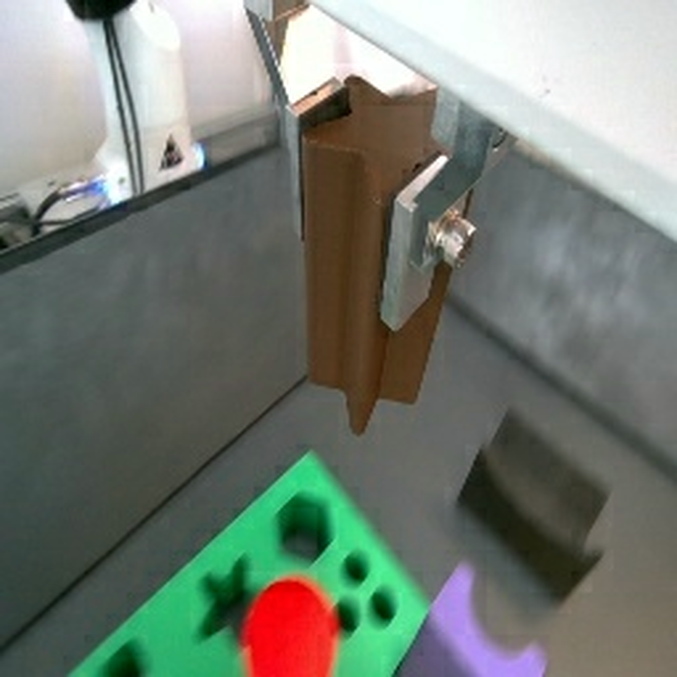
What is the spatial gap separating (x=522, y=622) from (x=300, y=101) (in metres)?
0.412

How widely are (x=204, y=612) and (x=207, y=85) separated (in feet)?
2.916

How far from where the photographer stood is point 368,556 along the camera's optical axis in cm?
35.8

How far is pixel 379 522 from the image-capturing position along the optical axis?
0.432 meters

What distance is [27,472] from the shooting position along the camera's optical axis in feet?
1.149

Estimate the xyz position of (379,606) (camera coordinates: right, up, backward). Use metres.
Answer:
(0.042, -0.172, -0.356)

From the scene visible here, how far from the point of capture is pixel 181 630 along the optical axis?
1.023 feet

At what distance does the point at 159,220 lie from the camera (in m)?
0.430

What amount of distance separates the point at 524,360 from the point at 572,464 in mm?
161

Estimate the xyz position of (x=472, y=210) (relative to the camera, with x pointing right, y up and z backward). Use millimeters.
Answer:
(221, 154, -644)

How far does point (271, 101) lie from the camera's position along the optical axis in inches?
42.20

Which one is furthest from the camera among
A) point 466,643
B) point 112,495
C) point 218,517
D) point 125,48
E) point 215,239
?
point 125,48

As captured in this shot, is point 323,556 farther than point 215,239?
No

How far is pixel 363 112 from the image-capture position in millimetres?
138

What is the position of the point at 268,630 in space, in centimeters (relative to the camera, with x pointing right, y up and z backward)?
(-3.4, -11.9, -22.5)

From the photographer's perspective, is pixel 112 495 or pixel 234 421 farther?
pixel 234 421

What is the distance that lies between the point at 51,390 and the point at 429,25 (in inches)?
15.69

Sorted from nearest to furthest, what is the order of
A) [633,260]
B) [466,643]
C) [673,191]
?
[673,191]
[466,643]
[633,260]

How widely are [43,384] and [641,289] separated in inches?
27.13

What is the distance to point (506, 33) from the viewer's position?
0.070 meters

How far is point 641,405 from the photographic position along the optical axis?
0.521 metres

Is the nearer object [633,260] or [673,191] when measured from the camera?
[673,191]

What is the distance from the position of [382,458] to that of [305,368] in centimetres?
12.8
